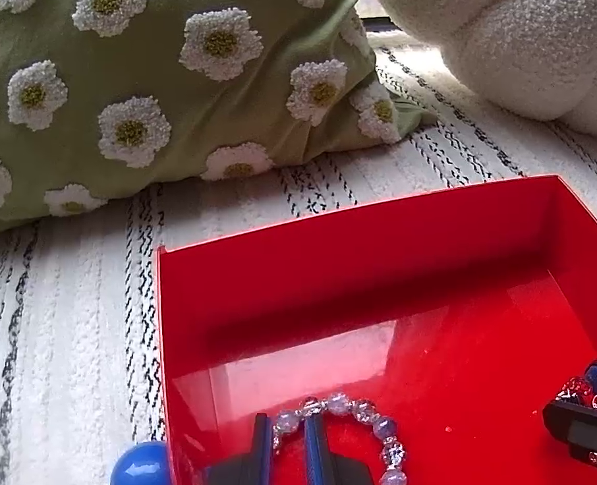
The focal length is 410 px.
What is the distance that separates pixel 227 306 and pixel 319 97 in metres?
0.14

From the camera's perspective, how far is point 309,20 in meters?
0.23

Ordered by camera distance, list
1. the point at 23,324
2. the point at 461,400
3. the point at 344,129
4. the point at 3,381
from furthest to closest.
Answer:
the point at 344,129 > the point at 23,324 > the point at 3,381 > the point at 461,400

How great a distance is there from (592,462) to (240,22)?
271 millimetres

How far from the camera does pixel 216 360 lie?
0.597 ft

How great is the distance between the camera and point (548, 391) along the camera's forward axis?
0.515 feet

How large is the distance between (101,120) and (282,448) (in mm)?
211

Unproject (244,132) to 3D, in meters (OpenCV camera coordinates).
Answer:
(-0.032, -0.069, 0.245)

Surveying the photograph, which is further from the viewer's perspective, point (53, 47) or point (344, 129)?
point (344, 129)

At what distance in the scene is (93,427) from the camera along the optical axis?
165mm

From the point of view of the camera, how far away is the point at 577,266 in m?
0.18

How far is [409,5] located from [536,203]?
0.21 meters

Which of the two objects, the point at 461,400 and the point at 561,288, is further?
the point at 561,288

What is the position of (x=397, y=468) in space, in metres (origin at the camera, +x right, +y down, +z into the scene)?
(0.040, 0.086, 0.136)

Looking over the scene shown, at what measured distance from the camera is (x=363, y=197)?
0.26 meters

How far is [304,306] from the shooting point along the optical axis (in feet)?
0.64

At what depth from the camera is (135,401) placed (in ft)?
0.57

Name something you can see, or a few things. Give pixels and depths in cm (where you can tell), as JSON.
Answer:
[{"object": "green daisy cushion", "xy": [148, 52], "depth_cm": 21.1}, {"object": "white plush pumpkin", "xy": [511, 6]}, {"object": "ring", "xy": [574, 389]}, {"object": "red tray", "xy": [412, 256], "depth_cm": 19.2}, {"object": "blue ball", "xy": [140, 480], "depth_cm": 10.6}]
